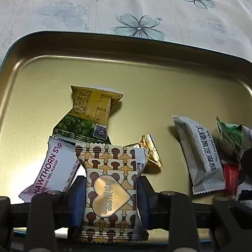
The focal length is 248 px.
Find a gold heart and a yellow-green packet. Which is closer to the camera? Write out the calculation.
Gold heart: at (109, 190), depth ~ 14.0 cm
Yellow-green packet: at (91, 113), depth ~ 21.4 cm
Comparison: 14.0 < 21.4
Closer: gold heart
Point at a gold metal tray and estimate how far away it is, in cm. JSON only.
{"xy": [5, 93], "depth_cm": 23.5}
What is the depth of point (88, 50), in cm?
27.5
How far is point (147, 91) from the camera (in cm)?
26.8
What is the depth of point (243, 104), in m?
0.279
